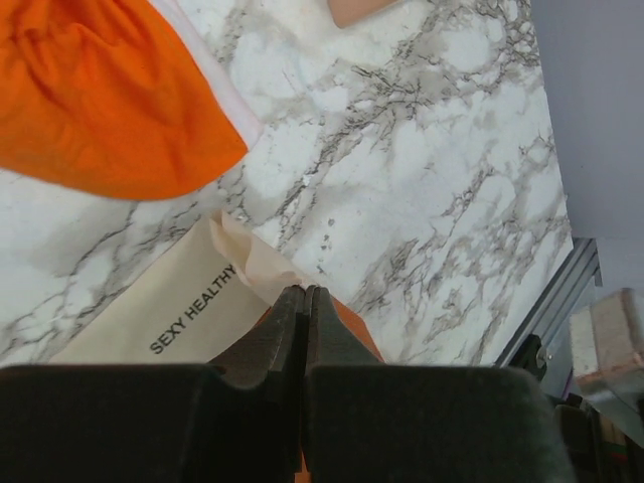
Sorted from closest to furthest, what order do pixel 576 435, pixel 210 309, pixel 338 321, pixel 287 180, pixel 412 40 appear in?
1. pixel 338 321
2. pixel 576 435
3. pixel 210 309
4. pixel 287 180
5. pixel 412 40

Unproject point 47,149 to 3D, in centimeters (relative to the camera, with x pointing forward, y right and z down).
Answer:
(16.6, -11.8, -4.1)

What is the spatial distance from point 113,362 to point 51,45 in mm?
154

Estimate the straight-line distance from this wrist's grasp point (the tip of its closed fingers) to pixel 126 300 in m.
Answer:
0.118

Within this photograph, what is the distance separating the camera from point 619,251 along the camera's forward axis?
1.899ft

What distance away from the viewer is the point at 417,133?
0.344 m

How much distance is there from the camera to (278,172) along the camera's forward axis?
261 millimetres

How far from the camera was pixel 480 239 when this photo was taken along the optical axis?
1.383 feet

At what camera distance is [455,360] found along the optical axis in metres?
0.412

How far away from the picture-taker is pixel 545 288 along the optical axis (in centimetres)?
53.5

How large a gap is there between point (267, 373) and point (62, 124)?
15.9 centimetres

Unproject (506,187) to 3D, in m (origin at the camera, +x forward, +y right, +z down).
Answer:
(0.447, 0.206, -0.067)

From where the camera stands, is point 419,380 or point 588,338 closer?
point 419,380

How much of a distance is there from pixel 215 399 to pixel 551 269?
597mm

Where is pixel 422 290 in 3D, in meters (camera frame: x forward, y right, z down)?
(0.367, 0.090, 0.041)

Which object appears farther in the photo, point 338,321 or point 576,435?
point 576,435

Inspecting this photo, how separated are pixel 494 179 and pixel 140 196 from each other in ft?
1.189

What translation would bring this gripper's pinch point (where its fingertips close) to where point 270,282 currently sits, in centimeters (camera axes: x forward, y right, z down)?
(6.3, -2.3, 0.0)

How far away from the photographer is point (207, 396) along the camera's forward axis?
0.124 feet

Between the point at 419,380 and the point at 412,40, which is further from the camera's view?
the point at 412,40

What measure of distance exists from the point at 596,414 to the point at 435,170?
0.806 feet

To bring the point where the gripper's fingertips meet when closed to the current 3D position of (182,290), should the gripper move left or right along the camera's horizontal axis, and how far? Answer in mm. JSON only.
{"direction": "left", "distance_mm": 76}

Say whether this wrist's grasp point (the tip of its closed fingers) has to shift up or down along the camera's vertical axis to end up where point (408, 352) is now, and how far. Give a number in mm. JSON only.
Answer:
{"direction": "down", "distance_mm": 79}

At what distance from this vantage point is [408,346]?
36.1 cm

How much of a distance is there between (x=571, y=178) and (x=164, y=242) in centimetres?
55.5

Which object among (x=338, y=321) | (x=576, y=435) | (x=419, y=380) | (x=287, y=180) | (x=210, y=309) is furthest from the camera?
(x=287, y=180)

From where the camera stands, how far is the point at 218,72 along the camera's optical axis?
22.2cm
